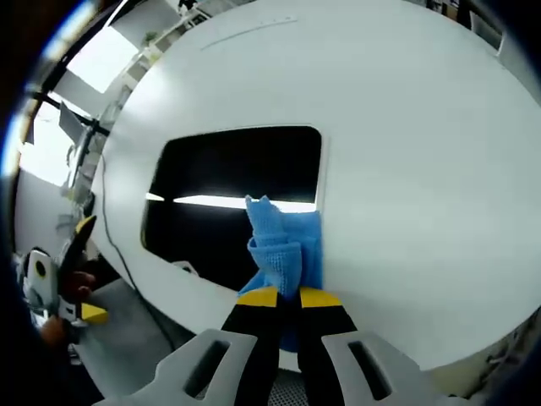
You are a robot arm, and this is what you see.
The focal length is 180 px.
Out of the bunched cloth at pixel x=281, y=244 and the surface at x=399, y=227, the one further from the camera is the surface at x=399, y=227.
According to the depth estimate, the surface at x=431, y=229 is 11.0 cm from the camera.
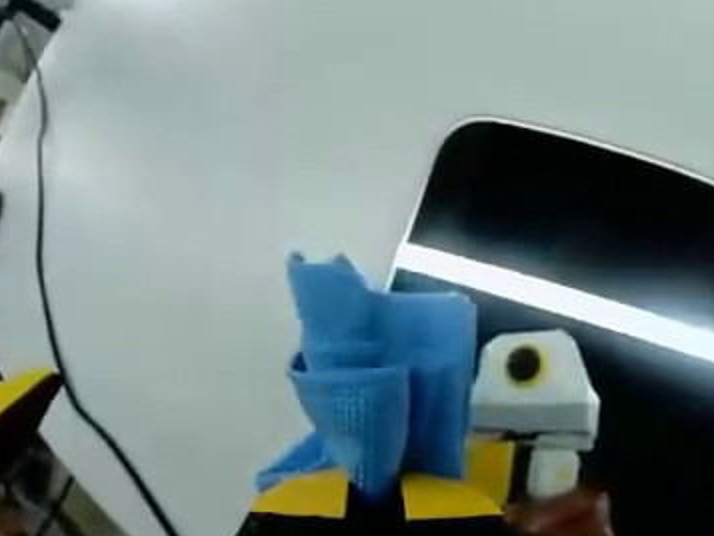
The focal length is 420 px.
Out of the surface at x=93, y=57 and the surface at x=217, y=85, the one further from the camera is the surface at x=93, y=57.
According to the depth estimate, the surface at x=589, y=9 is 13.9 cm from the camera.
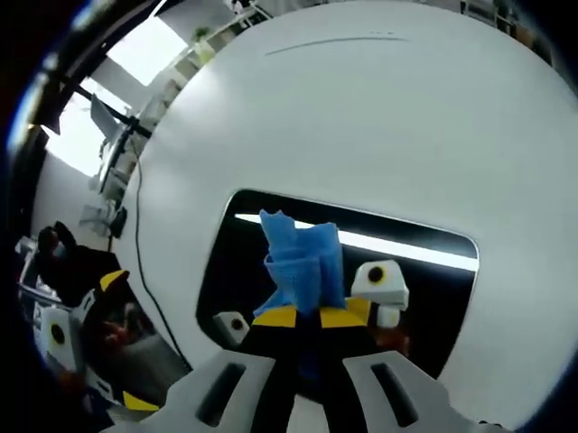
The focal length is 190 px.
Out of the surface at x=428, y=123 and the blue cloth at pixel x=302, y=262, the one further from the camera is the surface at x=428, y=123.
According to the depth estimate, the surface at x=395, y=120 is 15.0 cm from the camera.
